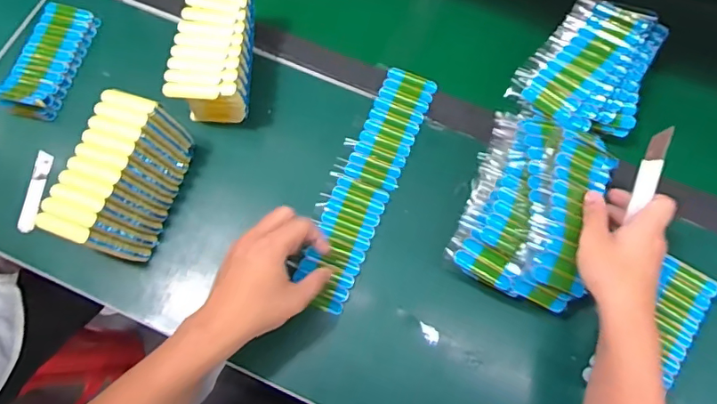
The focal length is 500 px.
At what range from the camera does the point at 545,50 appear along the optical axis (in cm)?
60.7

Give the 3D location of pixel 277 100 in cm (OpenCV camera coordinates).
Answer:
(-10.2, -12.8, 63.0)

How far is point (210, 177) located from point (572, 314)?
1.414 feet

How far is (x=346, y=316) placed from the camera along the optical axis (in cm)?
54.1

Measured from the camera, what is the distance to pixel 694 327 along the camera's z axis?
50.3cm

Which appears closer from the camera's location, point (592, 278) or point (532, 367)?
point (592, 278)

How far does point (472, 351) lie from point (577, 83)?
12.65 inches

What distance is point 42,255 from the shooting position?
1.862ft

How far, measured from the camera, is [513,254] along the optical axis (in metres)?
0.50

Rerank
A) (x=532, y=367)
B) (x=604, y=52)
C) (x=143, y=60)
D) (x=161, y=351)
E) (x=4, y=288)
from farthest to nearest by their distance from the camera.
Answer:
(x=4, y=288) > (x=143, y=60) > (x=604, y=52) > (x=532, y=367) > (x=161, y=351)

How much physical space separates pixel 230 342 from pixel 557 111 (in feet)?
1.41

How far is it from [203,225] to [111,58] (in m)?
0.26

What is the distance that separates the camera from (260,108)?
627 millimetres

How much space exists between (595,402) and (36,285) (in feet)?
2.51

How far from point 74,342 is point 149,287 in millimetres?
664

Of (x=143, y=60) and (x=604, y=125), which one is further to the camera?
(x=143, y=60)

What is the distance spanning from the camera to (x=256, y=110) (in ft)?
2.06

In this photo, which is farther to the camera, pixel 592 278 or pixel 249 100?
pixel 249 100

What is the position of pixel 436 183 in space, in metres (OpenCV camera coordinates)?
(0.091, -0.021, 0.588)

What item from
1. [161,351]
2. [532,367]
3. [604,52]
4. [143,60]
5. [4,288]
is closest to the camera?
[161,351]

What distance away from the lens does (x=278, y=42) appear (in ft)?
2.12

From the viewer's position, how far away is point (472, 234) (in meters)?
0.51

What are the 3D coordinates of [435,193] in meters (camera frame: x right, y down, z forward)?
(0.089, -0.010, 0.584)
